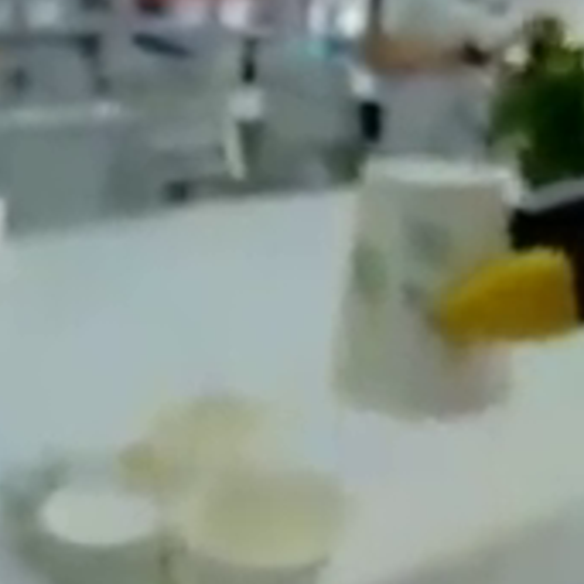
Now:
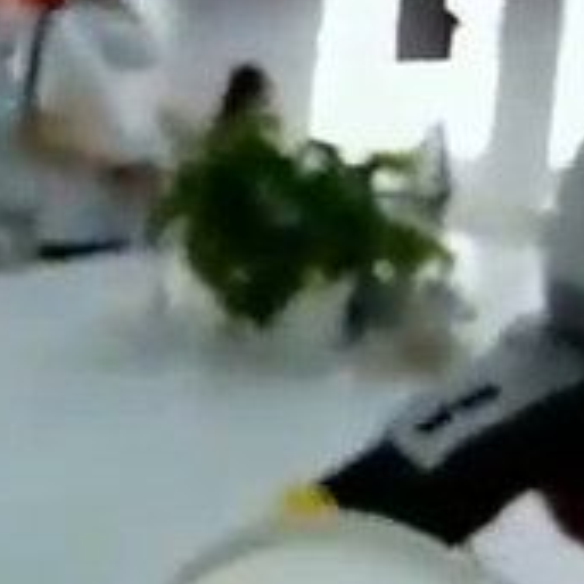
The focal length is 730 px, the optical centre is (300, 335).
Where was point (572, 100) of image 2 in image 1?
out of view
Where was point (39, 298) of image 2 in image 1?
hidden
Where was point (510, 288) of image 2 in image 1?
out of view
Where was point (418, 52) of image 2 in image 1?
out of view
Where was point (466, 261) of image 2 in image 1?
out of view
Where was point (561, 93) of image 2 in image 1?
out of view
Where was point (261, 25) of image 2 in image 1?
out of view
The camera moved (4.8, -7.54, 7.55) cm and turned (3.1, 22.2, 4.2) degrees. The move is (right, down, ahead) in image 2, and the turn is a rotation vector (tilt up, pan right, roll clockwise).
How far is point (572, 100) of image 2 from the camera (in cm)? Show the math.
In image 1: out of view, so can't triangulate
Depth ≈ 502.1 cm
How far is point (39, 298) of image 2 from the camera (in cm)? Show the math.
In image 1: hidden, so can't triangulate
Depth ≈ 113.3 cm
